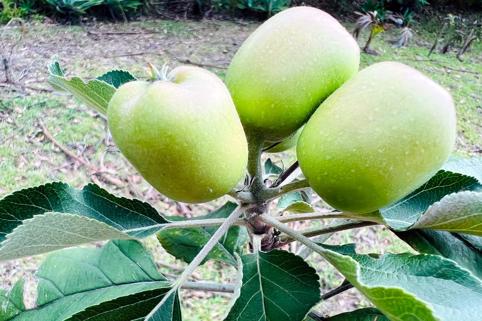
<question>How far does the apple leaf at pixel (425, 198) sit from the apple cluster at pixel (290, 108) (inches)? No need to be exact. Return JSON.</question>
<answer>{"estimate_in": 3}</answer>
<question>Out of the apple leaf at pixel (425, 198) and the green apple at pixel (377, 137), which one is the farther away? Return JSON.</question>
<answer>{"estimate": "apple leaf"}</answer>
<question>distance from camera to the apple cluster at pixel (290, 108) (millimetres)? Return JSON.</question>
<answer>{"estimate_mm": 164}</answer>
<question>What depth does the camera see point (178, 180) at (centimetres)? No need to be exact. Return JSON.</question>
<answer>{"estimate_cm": 15}</answer>
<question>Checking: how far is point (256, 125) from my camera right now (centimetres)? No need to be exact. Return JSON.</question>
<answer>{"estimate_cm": 17}</answer>
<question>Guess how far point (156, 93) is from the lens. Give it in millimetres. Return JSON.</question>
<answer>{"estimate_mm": 143}</answer>
